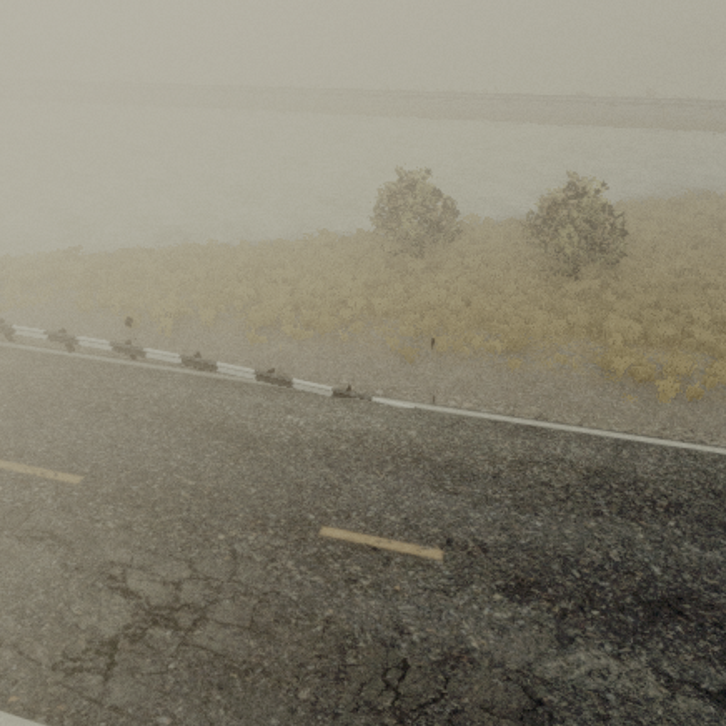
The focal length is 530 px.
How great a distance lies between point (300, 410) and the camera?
42.0ft

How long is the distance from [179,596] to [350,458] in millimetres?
3747

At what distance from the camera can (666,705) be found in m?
7.32

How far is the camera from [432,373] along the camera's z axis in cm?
1364

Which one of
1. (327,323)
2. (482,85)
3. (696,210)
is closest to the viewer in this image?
(327,323)

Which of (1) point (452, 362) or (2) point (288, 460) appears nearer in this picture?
(2) point (288, 460)

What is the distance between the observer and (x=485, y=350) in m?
14.1

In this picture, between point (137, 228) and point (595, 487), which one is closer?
point (595, 487)

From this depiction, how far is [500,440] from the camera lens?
1137 cm

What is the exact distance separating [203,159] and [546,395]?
27.2 meters

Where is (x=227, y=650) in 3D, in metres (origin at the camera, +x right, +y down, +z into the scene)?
(-1.95, 4.24, 8.81)

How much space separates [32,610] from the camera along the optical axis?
32.1 ft

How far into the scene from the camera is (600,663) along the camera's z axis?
308 inches

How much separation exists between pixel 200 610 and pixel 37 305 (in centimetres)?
1314

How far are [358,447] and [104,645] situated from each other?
5193 mm

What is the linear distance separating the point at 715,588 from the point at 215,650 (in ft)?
25.7

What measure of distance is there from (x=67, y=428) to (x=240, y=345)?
442 centimetres

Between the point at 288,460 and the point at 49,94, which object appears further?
the point at 49,94

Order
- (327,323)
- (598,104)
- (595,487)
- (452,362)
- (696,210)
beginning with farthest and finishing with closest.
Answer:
1. (598,104)
2. (696,210)
3. (327,323)
4. (452,362)
5. (595,487)

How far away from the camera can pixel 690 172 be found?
2409cm
